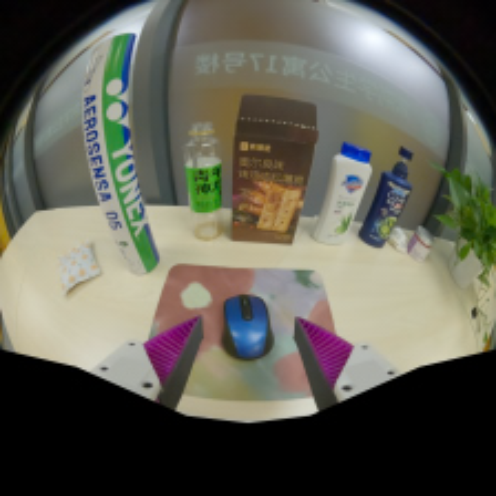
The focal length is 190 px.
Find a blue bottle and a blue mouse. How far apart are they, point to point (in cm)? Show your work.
Blue bottle: pixel (390, 195), depth ~ 29.6 cm
Blue mouse: pixel (246, 328), depth ~ 20.4 cm
Difference in the image plane ~ 34.3 cm
Depth difference = 29.6 - 20.4 = 9.2 cm
Straight-line distance = sqrt(difference in the image plane**2 + depth difference**2) = sqrt(34.3**2 + 9.2**2) = 35.5 cm
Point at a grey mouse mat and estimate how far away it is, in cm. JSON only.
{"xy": [222, 288], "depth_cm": 28.5}
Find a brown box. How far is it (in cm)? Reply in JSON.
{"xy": [275, 169], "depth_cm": 27.0}
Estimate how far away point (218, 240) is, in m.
0.37
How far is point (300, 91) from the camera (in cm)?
33.2
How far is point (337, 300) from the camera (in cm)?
27.9
